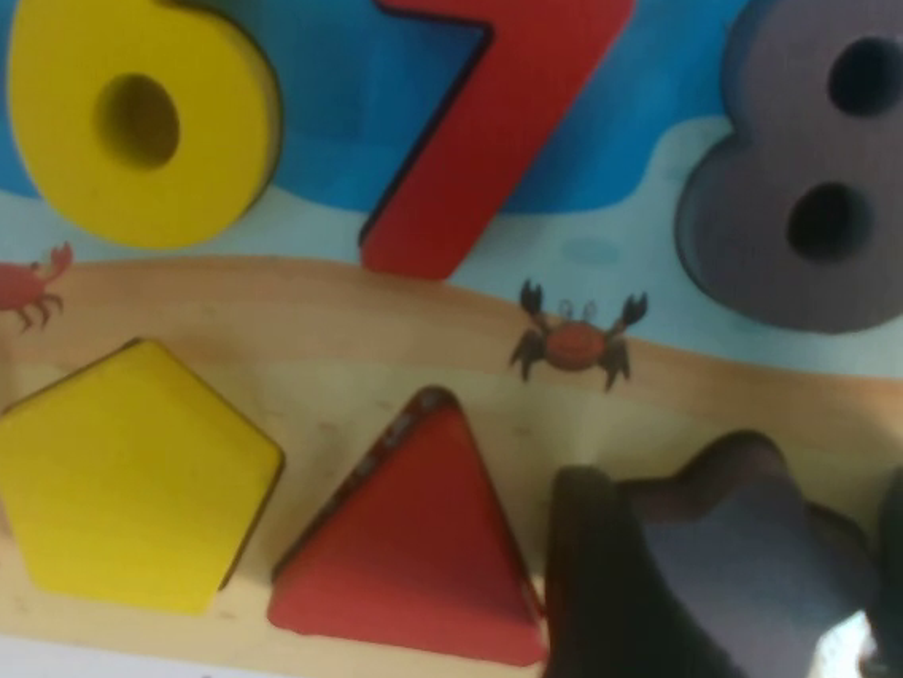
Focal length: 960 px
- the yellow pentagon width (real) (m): 0.034
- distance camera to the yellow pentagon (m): 0.121
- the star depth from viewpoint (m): 0.115
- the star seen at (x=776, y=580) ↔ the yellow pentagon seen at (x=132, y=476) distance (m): 0.079
